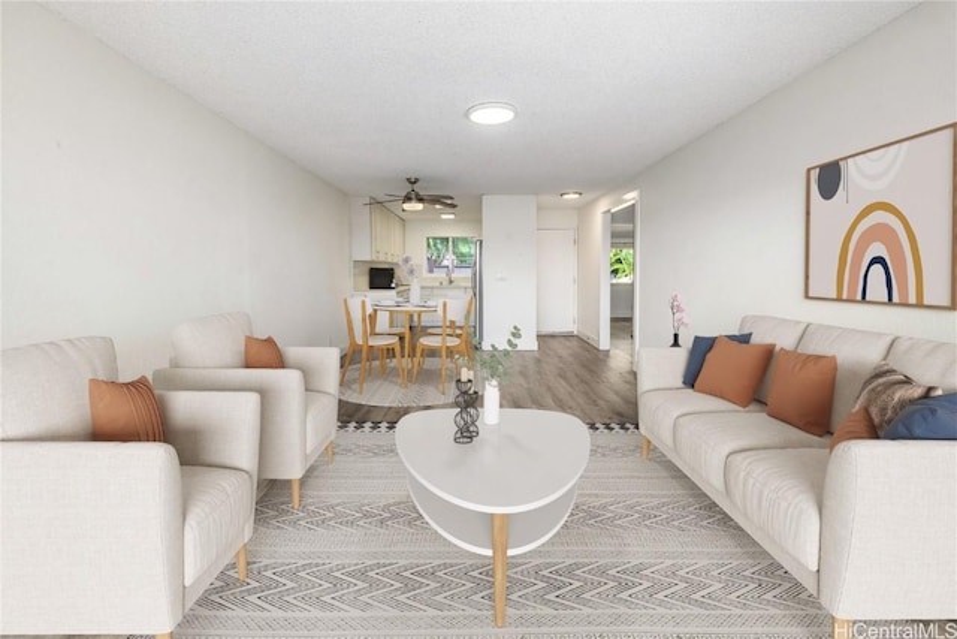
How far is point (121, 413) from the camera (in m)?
1.596
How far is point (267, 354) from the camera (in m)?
2.693
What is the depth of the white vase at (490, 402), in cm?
221.9
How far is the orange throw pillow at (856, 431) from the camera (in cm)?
164.3
